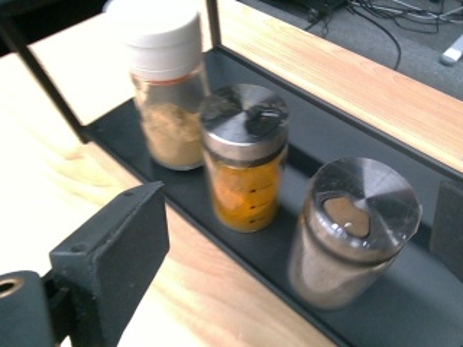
**Question:** please estimate depth for the spice jar at 245,113
Measure in mm.
**Answer:** 188 mm.

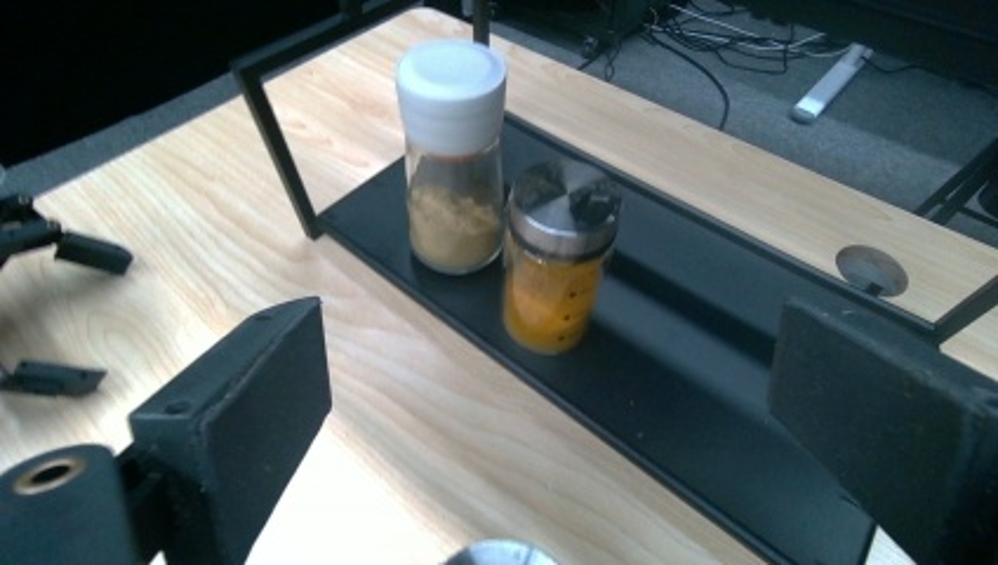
**Question:** please estimate depth for the spice jar at 563,217
Measure in mm.
**Answer:** 241 mm.

